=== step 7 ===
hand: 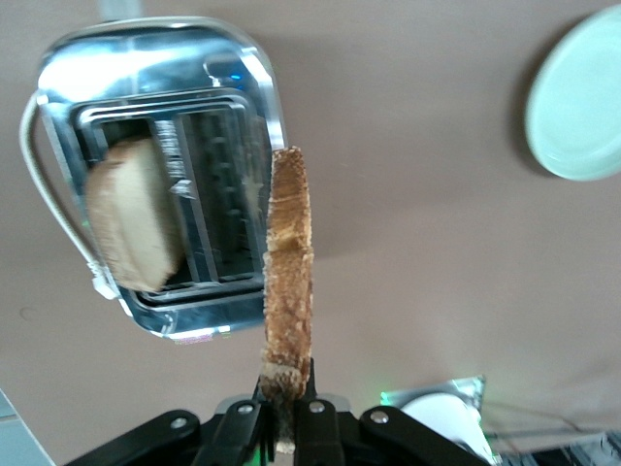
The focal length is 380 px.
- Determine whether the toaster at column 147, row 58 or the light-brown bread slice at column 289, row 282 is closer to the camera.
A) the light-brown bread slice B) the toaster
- A
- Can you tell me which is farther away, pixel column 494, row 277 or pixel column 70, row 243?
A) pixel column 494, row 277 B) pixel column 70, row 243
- A
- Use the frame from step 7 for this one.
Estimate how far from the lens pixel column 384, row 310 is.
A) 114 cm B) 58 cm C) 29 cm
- B
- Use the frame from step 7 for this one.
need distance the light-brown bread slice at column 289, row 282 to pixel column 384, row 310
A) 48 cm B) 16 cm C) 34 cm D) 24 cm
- A
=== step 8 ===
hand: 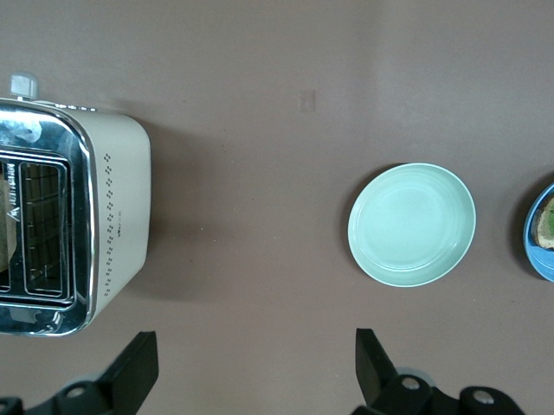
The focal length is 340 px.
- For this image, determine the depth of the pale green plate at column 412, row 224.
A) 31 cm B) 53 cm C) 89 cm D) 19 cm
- B
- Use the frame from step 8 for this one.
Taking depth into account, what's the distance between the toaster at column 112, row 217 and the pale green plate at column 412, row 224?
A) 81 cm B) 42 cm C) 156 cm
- B
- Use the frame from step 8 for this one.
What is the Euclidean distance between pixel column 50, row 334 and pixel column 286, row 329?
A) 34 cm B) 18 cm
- A
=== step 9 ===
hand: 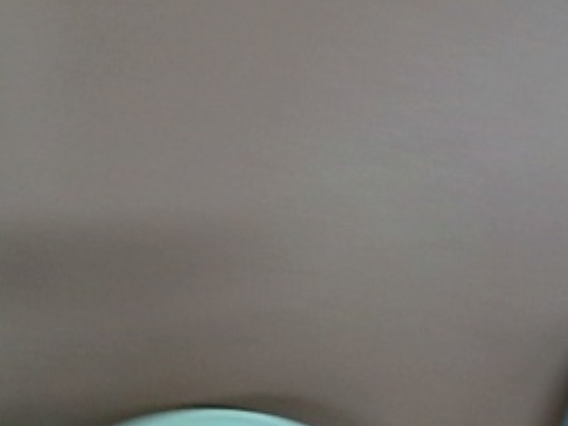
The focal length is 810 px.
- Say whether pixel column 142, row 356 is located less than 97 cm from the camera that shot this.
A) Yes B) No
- A
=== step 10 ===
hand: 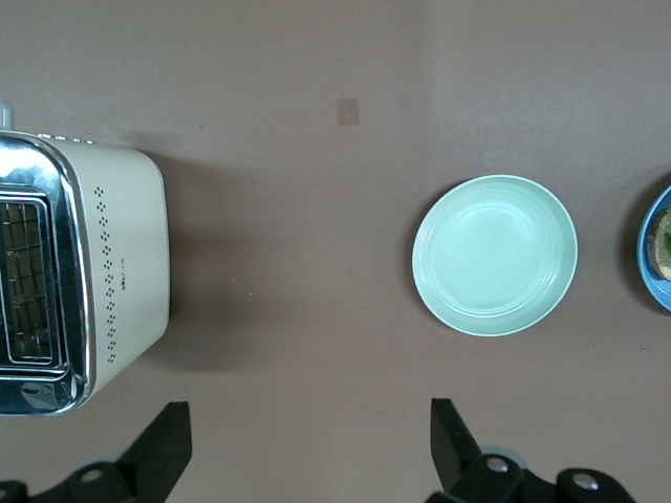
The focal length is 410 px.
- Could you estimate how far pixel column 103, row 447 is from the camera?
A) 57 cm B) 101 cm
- A
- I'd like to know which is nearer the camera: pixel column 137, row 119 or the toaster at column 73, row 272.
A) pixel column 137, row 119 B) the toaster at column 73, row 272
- B
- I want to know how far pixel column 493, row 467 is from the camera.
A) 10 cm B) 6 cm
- A
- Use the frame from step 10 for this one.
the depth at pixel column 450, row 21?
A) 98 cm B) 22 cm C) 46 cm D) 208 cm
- C
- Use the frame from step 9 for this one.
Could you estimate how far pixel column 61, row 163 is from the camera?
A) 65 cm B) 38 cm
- B
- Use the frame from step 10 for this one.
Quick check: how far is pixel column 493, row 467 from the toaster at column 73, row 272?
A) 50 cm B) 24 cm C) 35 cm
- C
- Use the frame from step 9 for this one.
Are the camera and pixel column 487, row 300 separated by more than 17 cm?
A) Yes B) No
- A
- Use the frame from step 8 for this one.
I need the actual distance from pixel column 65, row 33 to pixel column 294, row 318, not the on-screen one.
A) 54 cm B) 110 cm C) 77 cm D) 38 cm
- A
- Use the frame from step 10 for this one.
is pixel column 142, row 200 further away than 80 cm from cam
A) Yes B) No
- B
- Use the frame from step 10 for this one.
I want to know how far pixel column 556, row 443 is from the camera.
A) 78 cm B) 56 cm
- B
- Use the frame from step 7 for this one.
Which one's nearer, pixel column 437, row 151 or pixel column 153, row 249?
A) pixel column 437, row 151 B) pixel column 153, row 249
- B
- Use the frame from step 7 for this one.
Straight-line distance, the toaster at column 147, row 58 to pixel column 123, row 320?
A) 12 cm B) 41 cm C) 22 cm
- B
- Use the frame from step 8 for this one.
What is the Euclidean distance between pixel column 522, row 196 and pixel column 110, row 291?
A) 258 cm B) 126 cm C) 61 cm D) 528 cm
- C
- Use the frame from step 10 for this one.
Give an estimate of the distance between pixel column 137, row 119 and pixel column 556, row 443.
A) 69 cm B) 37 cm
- A
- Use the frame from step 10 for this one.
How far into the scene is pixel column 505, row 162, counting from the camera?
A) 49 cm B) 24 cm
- A
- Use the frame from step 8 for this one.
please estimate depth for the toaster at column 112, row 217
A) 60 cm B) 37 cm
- B
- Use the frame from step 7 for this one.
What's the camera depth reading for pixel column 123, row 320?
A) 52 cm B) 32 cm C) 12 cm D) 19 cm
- A
